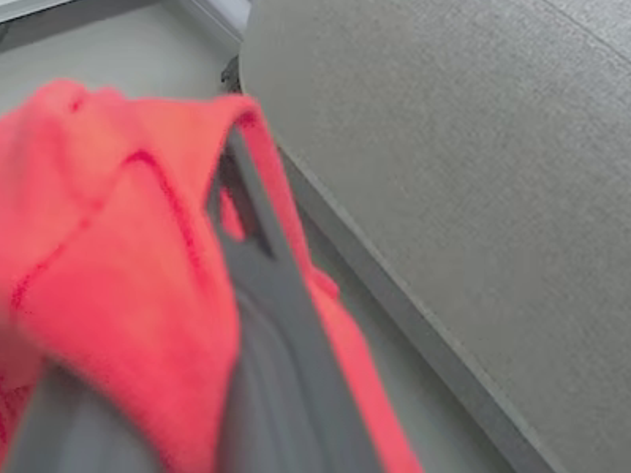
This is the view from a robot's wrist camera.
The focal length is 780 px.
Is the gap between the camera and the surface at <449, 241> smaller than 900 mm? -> yes
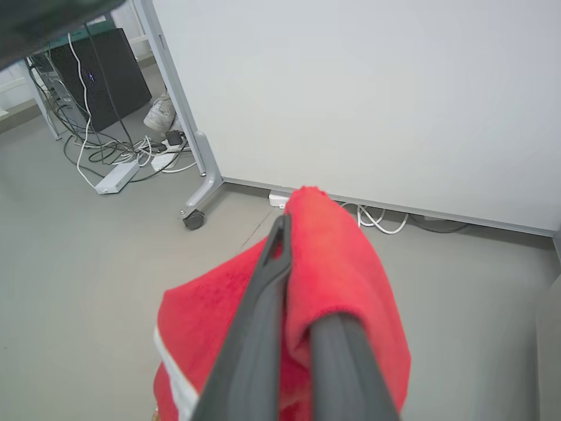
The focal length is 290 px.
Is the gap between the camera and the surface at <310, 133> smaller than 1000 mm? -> yes
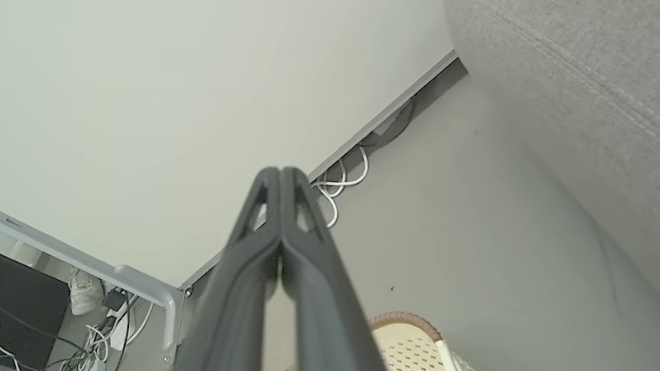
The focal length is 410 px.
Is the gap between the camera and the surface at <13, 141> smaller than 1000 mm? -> yes
